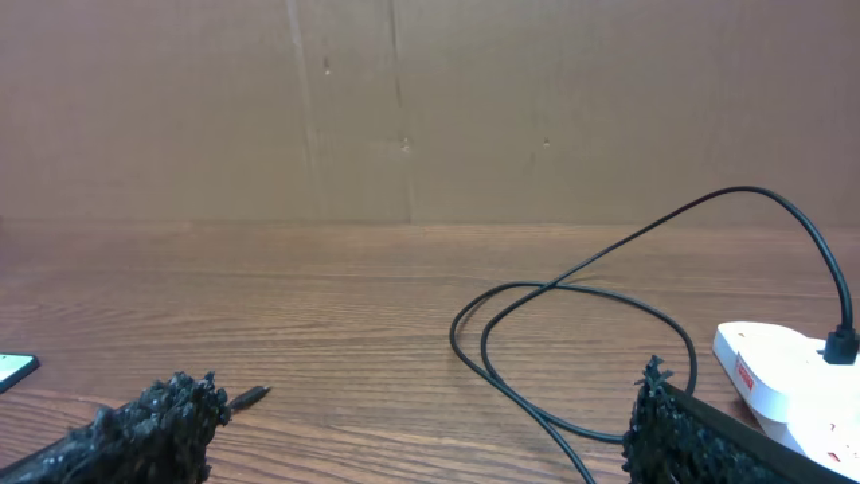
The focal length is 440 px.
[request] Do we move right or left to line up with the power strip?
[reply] I'm going with right.
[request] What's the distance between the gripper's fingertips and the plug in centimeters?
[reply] The plug is 29 centimeters away.
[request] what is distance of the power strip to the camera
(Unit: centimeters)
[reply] Estimated at 25 centimeters.
